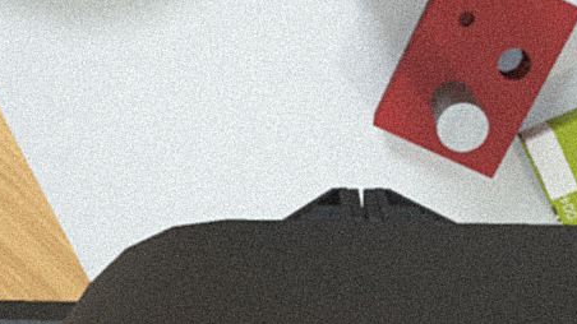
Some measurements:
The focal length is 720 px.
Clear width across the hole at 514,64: 1.0cm
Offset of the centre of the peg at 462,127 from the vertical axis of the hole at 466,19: 2.7cm
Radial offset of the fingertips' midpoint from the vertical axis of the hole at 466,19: 4.1cm
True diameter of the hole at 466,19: 0.5cm
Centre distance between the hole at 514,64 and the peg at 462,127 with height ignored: 2.3cm
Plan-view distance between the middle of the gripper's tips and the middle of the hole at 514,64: 4.7cm
